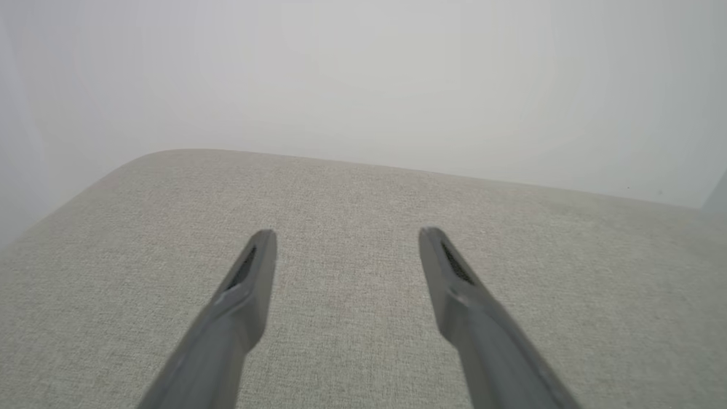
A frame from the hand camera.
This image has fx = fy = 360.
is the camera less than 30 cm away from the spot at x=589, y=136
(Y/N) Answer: N
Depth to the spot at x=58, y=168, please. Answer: approximately 69.5 cm
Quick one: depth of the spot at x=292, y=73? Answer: approximately 59.5 cm
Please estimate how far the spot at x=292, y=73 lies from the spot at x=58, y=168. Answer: approximately 52.9 cm
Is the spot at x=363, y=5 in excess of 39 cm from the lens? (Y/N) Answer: Y
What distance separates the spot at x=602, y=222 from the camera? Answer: approximately 42.0 cm
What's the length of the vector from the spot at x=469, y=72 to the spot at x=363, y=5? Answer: approximately 20.4 cm
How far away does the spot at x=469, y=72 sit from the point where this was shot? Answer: approximately 59.8 cm
